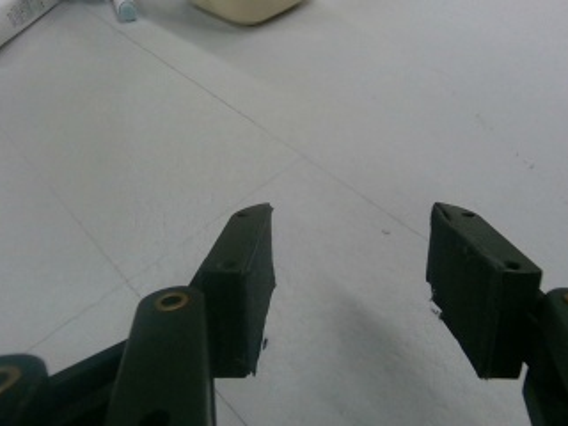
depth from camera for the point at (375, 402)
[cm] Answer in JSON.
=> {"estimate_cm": 11.7}
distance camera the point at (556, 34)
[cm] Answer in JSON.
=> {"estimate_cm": 24.6}
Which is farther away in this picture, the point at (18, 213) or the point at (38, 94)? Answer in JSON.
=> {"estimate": "point at (38, 94)"}
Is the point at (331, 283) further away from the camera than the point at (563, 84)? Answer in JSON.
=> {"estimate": false}
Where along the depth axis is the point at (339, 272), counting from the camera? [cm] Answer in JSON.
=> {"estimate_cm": 14.5}
